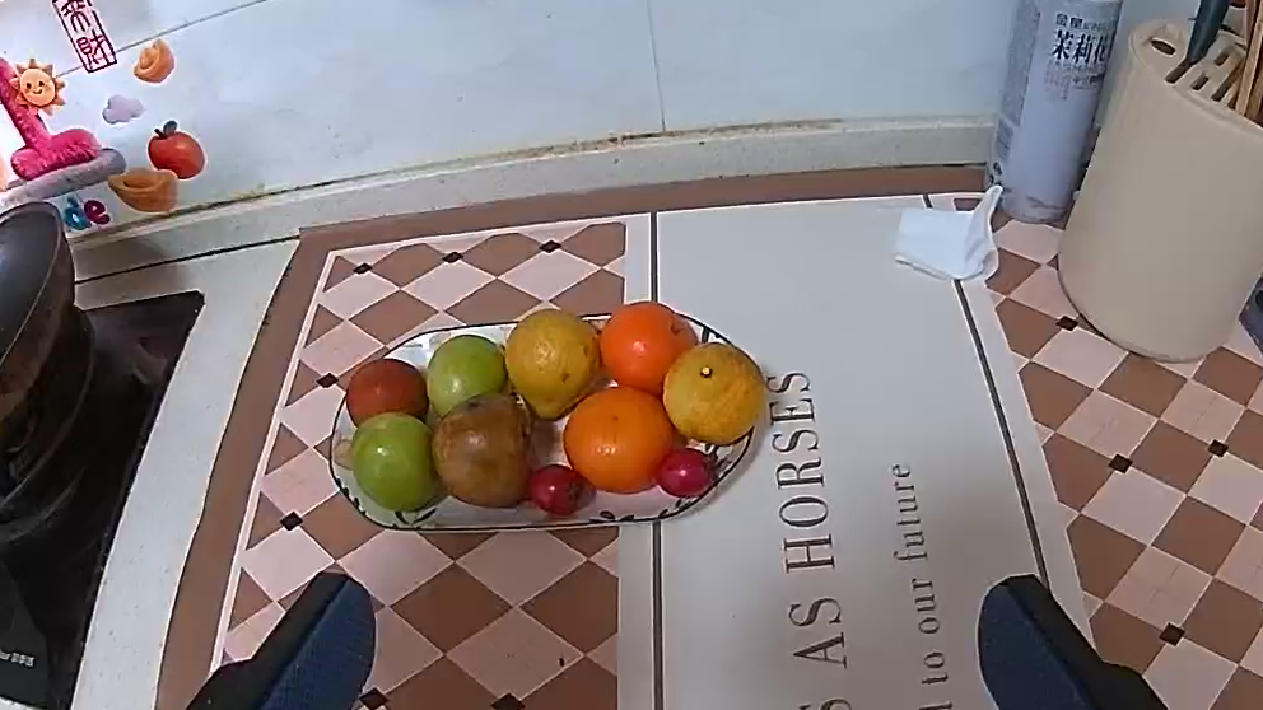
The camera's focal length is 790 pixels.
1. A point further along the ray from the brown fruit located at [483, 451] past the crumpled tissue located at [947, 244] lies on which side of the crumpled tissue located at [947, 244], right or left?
right
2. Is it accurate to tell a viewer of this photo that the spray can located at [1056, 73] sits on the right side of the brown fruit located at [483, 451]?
yes
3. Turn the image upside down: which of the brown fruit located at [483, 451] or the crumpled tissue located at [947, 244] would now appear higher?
the brown fruit
